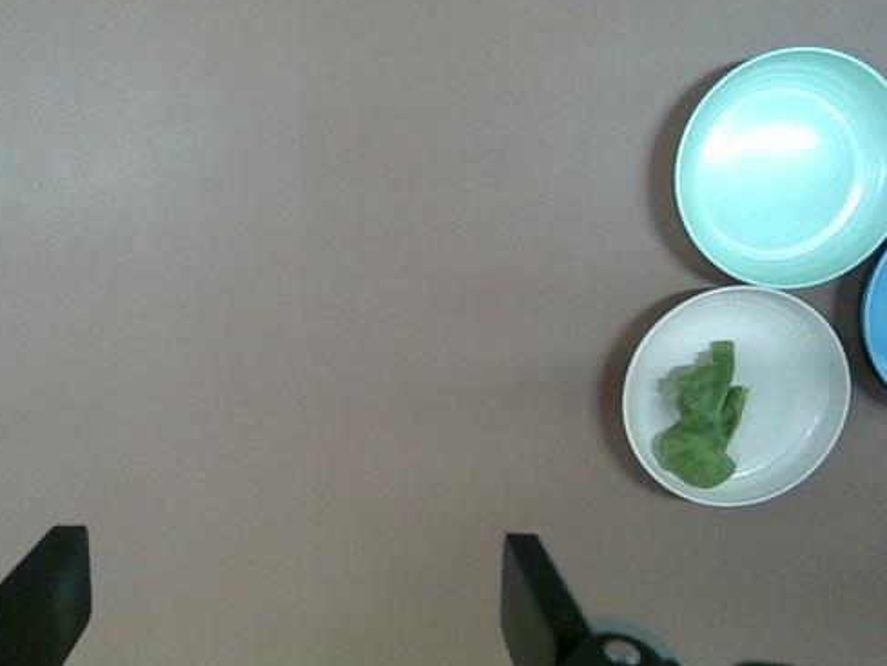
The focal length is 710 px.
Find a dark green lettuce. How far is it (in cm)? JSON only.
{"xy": [704, 421], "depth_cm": 59.9}
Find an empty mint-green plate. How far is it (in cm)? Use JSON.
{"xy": [795, 166], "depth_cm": 59.8}
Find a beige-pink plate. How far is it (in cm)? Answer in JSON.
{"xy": [804, 352], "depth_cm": 61.1}
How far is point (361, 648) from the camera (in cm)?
66.8
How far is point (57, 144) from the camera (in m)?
0.60
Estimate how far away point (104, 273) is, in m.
0.62
